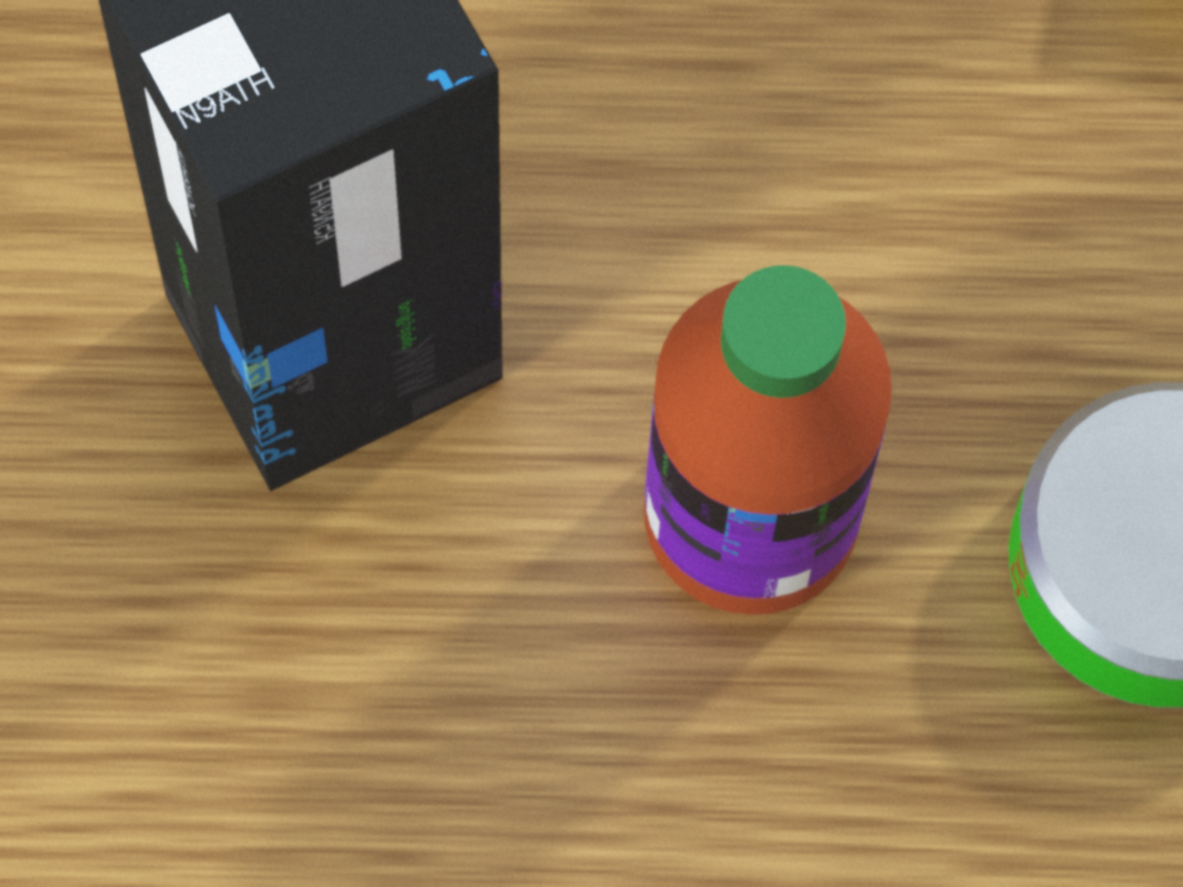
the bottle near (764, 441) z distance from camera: 0.935 meters
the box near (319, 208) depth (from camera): 0.894 meters
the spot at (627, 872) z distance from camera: 1.010 meters
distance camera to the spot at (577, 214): 1.077 meters
